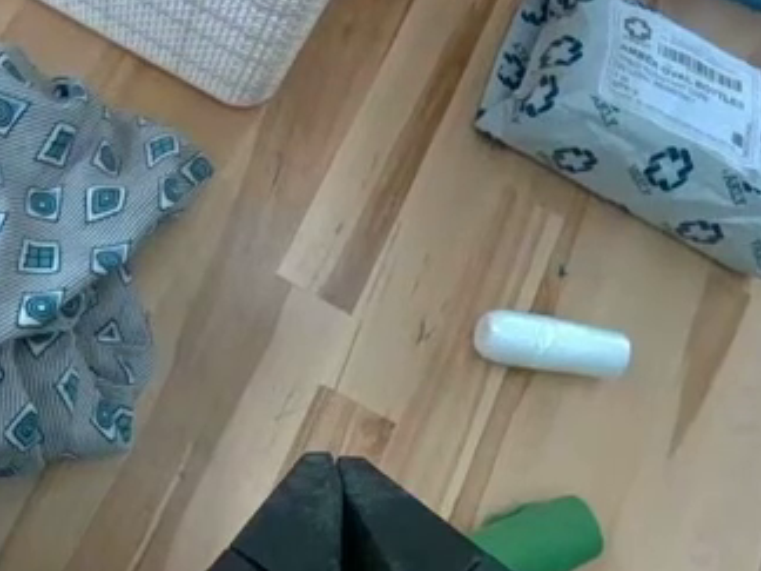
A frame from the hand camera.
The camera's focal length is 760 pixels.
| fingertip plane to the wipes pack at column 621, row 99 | 0.323 m |
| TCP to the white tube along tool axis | 0.268 m |
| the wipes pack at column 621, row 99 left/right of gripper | right |
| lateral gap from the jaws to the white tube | 0.117 m right |
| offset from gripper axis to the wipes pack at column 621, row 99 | 0.171 m right / 0.050 m up |
